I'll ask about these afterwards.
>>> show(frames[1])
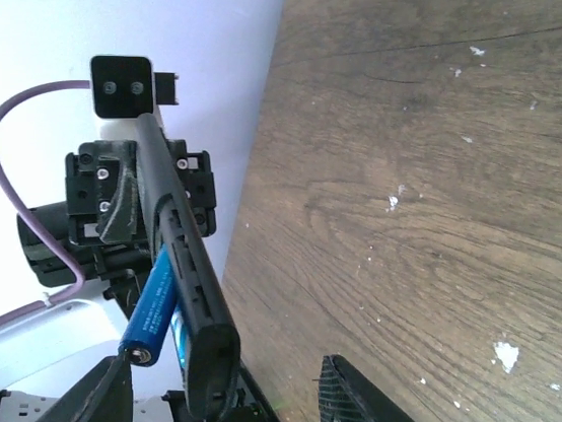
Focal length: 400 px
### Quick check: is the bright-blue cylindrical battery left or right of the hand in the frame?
left

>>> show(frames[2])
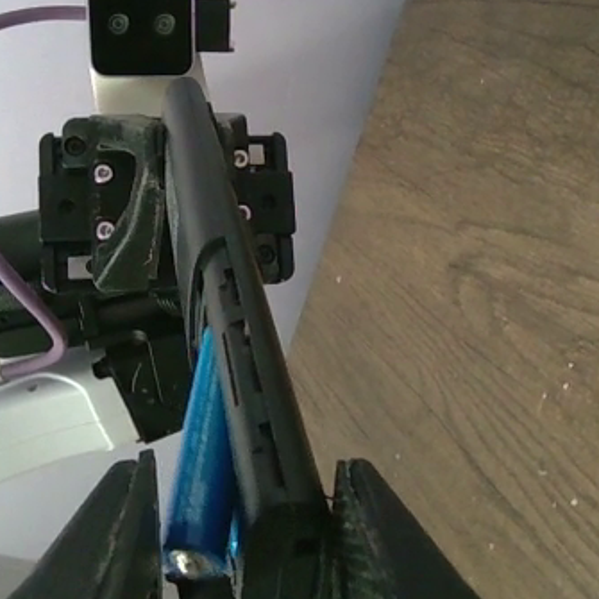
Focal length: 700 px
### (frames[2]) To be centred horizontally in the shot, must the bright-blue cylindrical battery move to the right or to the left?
right

